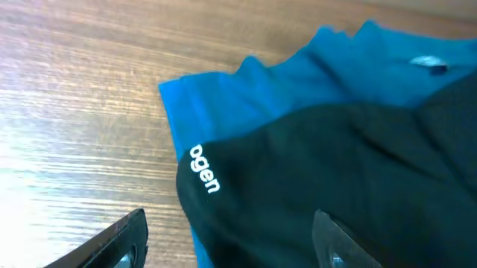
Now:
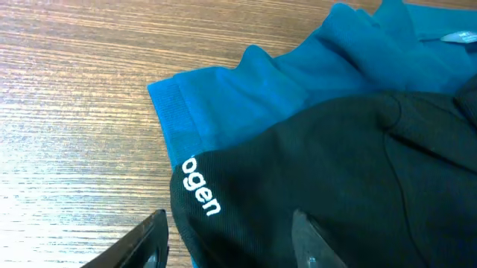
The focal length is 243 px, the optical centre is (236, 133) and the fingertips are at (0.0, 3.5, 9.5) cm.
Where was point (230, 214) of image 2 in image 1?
[227, 192]
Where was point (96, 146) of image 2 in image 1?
[111, 133]
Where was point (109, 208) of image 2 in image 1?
[123, 186]
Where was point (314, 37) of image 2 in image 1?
[302, 53]
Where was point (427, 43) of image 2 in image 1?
[397, 64]
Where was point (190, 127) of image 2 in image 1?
[194, 122]
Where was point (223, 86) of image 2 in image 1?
[224, 89]
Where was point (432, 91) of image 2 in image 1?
[396, 104]
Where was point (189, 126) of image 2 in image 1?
[193, 120]
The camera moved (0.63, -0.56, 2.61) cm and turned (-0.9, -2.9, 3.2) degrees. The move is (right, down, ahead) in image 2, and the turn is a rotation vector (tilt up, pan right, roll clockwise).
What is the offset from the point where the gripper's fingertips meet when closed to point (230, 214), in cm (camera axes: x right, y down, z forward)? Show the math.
In image 1: (227, 192)
Lens distortion: small
With the camera's turn undone = (227, 192) rotated by (0.9, 2.9, -3.2) degrees = (242, 188)
Disparity in y = 188 - 214 = -26 px
Pixels from centre = 188 - 133 = 55 px
Depth = (focal length * move down - pixels from centre * move ahead) / disparity = (243 * (-0.56) - 55 * 2.61) / (-26) = (-136.08 - 143.55) / (-26) = -279.63 / (-26) = 10.8 cm
Right of the camera = (x - centre x) * depth / focal length = (230 - 236) * 10.8 / 243 = -0.3 cm
Down from the camera = (y - centre y) * depth / focal length = (214 - 133) * 10.8 / 243 = 3.6 cm
From the fingertips = (right, down, depth) - fingertips = (-0.3, 3.6, 10.8) - (0.0, 3.5, 9.5) = (-0.3, 0.1, 1.3) cm
Between the fingers? maybe
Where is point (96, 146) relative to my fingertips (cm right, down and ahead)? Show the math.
In image 1: (111, 133)
Lens distortion: small
With the camera's turn undone = (111, 133) rotated by (0.9, 2.9, -3.2) degrees = (126, 136)
Disparity in x = 126 - 96 = 30 px
Pixels from centre = 126 - 236 = -110 px
Depth = (focal length * move right - pixels from centre * move ahead) / disparity = (243 * 0.63 - (-110) * 2.61) / 30 = (153.09 - (-287.1)) / 30 = 440.19 / 30 = 14.7 cm
Right of the camera = (x - centre x) * depth / focal length = (96 - 236) * 14.7 / 243 = -8.5 cm
Down from the camera = (y - centre y) * depth / focal length = (146 - 133) * 14.7 / 243 = 0.8 cm
From the fingertips = (right, down, depth) - fingertips = (-8.5, 0.8, 14.7) - (0.0, 3.5, 9.5) = (-8.5, -2.7, 5.2) cm
Between the fingers? no
